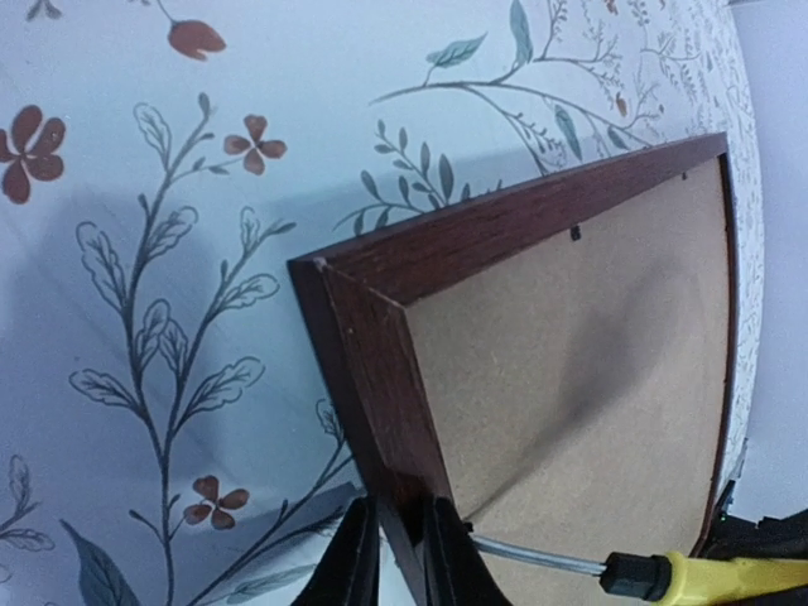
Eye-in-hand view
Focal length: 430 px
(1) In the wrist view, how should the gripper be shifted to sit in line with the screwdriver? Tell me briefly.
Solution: Jog 7.8 cm right and 2.5 cm down.
